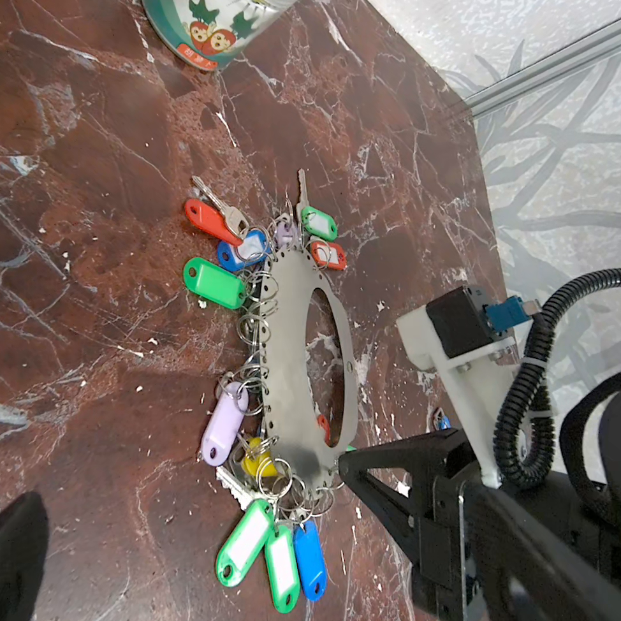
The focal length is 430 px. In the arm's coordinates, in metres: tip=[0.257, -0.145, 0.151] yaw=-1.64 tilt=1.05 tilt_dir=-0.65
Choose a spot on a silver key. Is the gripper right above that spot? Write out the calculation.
Silver key: at (233, 217)
Where the gripper would land: (30, 480)
Offset right in the image ~ 0.108 m
Offset up in the image ~ 0.154 m
Image right, in the arm's axes = (cos(yaw), sin(yaw)) = (cos(-1.64), sin(-1.64)) = (-0.069, -0.998)
Image up, in the arm's axes = (-sin(yaw), cos(yaw)) = (0.998, -0.069)
Move = offset right * image right + offset up * image up = 0.108 * (-0.069, -0.998) + 0.154 * (0.998, -0.069) = (0.146, -0.118) m
New position = tip + move = (0.257, -0.145) + (0.146, -0.118) = (0.403, -0.263) m
Distance to move = sqrt(0.146**2 + (-0.118)**2) = 0.188 m
Lined up (within 0.02 m)? 0.188 >= 0.02, so no
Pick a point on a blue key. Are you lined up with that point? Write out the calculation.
Blue key: at (310, 560)
Where the gripper would land: (30, 480)
Offset right in the image ~ 0.181 m
Offset up in the image ~ -0.057 m
Image right, in the arm's axes = (cos(yaw), sin(yaw)) = (cos(-1.64), sin(-1.64)) = (-0.069, -0.998)
Image up, in the arm's axes = (-sin(yaw), cos(yaw)) = (0.998, -0.069)
Move = offset right * image right + offset up * image up = 0.181 * (-0.069, -0.998) + (-0.057) * (0.998, -0.069) = (-0.069, -0.177) m
New position = tip + move = (0.257, -0.145) + (-0.069, -0.177) = (0.188, -0.322) m
Distance to move = sqrt((-0.069)**2 + (-0.177)**2) = 0.190 m
Lined up (within 0.02 m)? 0.190 >= 0.02, so no
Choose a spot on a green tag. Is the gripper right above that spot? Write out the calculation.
Green tag: at (208, 278)
Where the gripper would land: (30, 480)
Offset right in the image ~ 0.088 m
Offset up in the image ~ 0.106 m
Image right, in the arm's axes = (cos(yaw), sin(yaw)) = (cos(-1.64), sin(-1.64)) = (-0.069, -0.998)
Image up, in the arm's axes = (-sin(yaw), cos(yaw)) = (0.998, -0.069)
Move = offset right * image right + offset up * image up = 0.088 * (-0.069, -0.998) + 0.106 * (0.998, -0.069) = (0.100, -0.095) m
New position = tip + move = (0.257, -0.145) + (0.100, -0.095) = (0.357, -0.240) m
Distance to move = sqrt(0.100**2 + (-0.095)**2) = 0.138 m
Lined up (within 0.02 m)? 0.138 >= 0.02, so no
